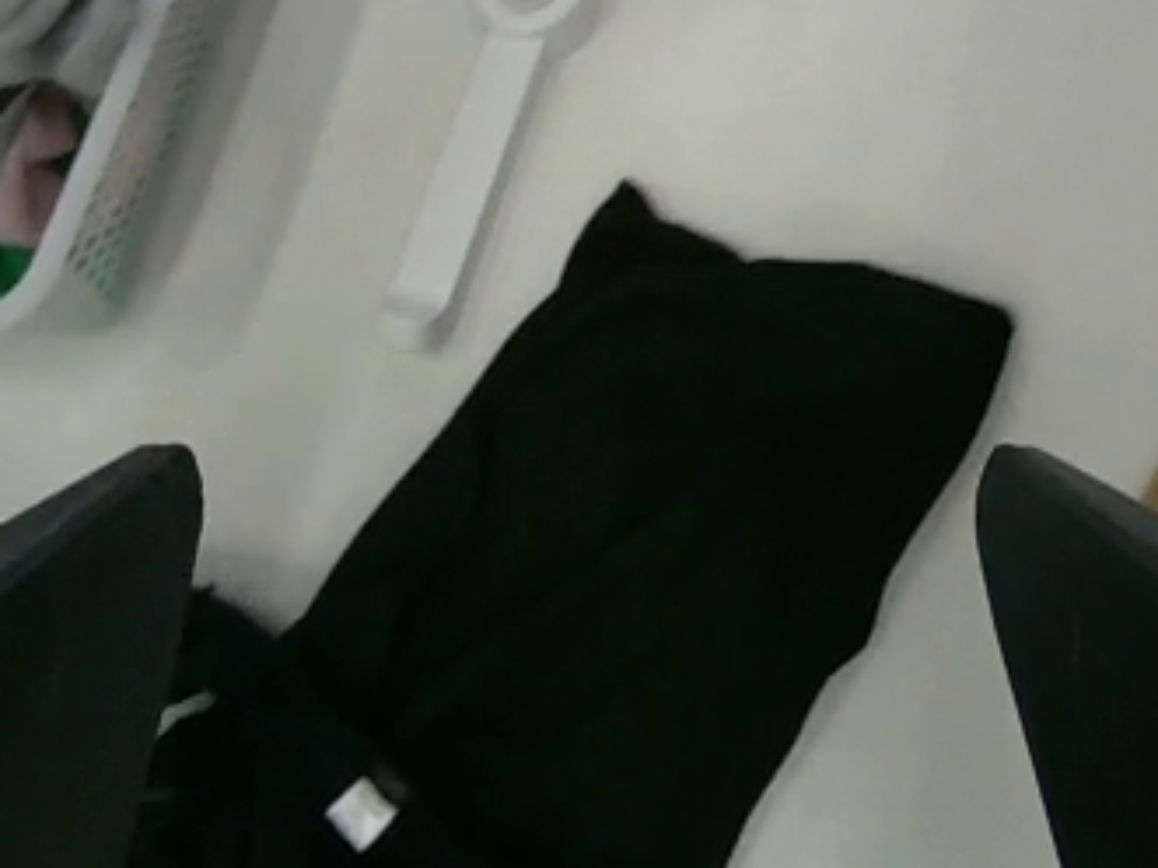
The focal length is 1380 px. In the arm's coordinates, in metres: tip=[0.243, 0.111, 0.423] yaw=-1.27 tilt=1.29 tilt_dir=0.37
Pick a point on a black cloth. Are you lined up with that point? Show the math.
Black cloth: at (575, 642)
Where the gripper would land, going straight down: (831, 775)
Gap right in the image ~ -0.094 m
Gap up in the image ~ 0.050 m
Image right, in the arm's axes = (cos(yaw), sin(yaw)) = (cos(-1.27), sin(-1.27)) = (0.296, -0.955)
Image up, in the arm's axes = (-sin(yaw), cos(yaw)) = (0.955, 0.296)
Move = gap right * image right + gap up * image up = -0.094 * (0.296, -0.955) + 0.050 * (0.955, 0.296) = (0.020, 0.105) m
Goal = tip + move = (0.243, 0.111) + (0.020, 0.105) = (0.263, 0.216) m
Length of the move = sqrt(0.020**2 + 0.105**2) = 0.107 m
Lined up (within 0.02 m)? 0.107 >= 0.02, so no
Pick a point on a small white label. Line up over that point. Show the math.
Small white label: at (365, 810)
Where the gripper would land, going straight down: (831, 775)
Gap right in the image ~ -0.173 m
Gap up in the image ~ -0.011 m
Image right, in the arm's axes = (cos(yaw), sin(yaw)) = (cos(-1.27), sin(-1.27)) = (0.296, -0.955)
Image up, in the arm's axes = (-sin(yaw), cos(yaw)) = (0.955, 0.296)
Move = gap right * image right + gap up * image up = -0.173 * (0.296, -0.955) + (-0.011) * (0.955, 0.296) = (-0.062, 0.162) m
Goal = tip + move = (0.243, 0.111) + (-0.062, 0.162) = (0.181, 0.273) m
Length of the move = sqrt((-0.062)**2 + 0.162**2) = 0.173 m
Lined up already (within 0.02 m)? 0.173 >= 0.02, so no
